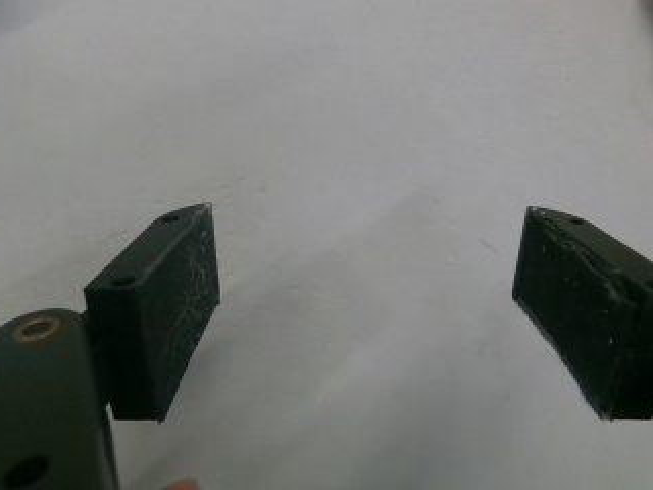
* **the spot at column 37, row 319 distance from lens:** 73 millimetres
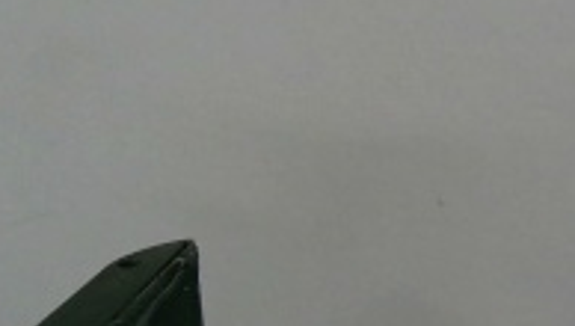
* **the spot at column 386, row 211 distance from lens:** 157 millimetres
